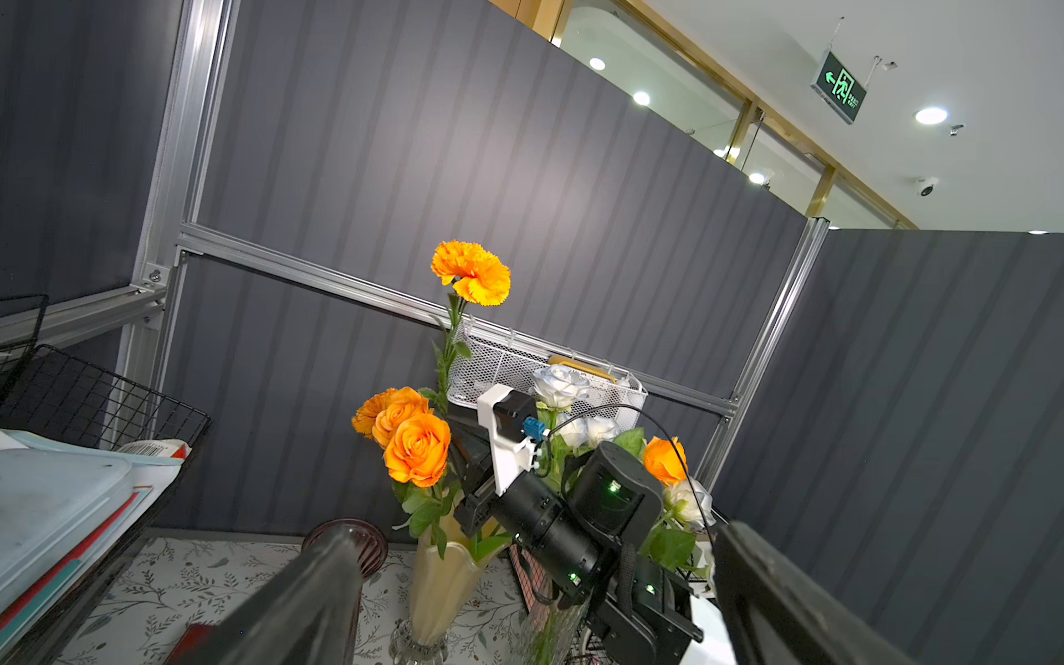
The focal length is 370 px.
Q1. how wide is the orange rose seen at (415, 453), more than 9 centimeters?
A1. no

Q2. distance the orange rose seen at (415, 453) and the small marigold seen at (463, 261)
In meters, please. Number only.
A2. 0.18

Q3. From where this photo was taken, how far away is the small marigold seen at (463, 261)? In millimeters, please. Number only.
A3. 376

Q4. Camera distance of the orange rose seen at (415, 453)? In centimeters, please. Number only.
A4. 37

